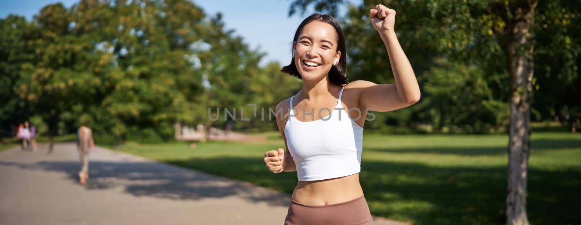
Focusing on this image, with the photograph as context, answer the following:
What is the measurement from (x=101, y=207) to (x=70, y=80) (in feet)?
69.2

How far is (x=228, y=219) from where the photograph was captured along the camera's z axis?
8.73 meters

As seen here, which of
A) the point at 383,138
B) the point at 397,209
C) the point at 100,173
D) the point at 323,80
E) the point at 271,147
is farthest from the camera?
the point at 383,138

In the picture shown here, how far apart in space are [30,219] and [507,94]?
8354mm

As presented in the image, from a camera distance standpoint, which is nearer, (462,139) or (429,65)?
(462,139)

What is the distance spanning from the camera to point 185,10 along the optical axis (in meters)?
38.9

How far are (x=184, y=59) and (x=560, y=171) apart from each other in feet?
92.8

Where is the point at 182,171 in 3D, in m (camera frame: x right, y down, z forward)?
(-3.77, 2.07, 17.78)

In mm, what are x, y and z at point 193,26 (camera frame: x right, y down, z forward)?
(-7878, -6980, 41188)

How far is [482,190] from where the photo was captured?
1217 cm

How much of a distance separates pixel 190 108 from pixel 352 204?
4224cm

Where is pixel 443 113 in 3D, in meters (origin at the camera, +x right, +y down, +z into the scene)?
(17.37, 0.08, 57.50)

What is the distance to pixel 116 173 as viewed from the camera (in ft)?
56.9

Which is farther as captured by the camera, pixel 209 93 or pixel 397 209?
pixel 209 93

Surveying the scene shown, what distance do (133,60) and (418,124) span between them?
1848 inches

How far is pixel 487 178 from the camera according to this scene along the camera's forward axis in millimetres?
14844

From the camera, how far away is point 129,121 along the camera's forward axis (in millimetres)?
41375

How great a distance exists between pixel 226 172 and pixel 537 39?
1143 cm

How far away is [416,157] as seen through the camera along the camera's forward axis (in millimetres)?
23875

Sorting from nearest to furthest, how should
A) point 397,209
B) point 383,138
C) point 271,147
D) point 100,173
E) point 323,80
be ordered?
point 323,80
point 397,209
point 100,173
point 271,147
point 383,138

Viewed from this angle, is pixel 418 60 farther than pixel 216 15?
No

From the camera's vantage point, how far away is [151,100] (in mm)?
38031

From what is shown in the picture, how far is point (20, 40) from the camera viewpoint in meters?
40.4
